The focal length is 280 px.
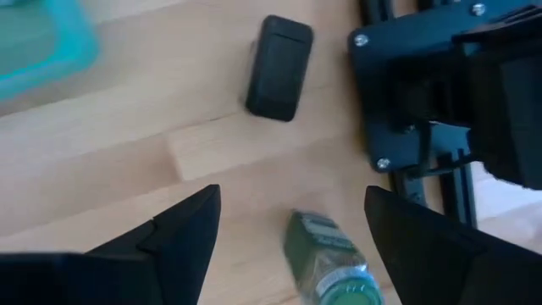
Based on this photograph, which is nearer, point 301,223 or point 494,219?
point 301,223

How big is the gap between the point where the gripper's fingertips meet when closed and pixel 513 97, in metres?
0.10

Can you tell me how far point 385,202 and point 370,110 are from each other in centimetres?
15.7

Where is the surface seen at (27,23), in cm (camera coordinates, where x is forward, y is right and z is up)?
(20.2, -17.9, 9.5)

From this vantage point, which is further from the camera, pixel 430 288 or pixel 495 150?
pixel 495 150

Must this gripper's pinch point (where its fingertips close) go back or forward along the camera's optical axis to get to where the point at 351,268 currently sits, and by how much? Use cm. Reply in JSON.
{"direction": "forward", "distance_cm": 6.8}

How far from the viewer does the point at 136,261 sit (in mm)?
53

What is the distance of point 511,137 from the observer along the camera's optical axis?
0.401 ft

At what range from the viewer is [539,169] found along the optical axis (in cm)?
12.0

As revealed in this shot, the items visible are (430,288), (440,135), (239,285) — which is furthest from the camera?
(239,285)

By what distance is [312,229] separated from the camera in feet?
0.73

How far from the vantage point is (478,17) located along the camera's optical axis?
0.23 meters

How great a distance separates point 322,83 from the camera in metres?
0.24

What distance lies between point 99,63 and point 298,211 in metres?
0.21

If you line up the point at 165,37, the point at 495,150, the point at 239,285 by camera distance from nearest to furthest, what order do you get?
1. the point at 495,150
2. the point at 165,37
3. the point at 239,285

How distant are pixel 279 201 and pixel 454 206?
17.3 cm

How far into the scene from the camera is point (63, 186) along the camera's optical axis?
231mm

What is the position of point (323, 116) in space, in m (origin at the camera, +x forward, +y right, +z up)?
(0.251, 0.049, 0.032)

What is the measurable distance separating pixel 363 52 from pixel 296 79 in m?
0.09

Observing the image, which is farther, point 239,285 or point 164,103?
point 239,285

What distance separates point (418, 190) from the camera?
0.819ft

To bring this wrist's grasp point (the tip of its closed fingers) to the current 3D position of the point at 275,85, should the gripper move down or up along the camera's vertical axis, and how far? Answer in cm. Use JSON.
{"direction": "up", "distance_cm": 5.7}

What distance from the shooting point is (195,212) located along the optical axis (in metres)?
0.08

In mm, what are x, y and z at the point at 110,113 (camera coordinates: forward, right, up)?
(225, -131, 31)

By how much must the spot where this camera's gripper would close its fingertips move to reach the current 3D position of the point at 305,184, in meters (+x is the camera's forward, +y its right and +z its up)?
(0.152, 0.023, -0.013)

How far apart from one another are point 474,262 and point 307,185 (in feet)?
0.67

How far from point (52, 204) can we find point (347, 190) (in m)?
0.26
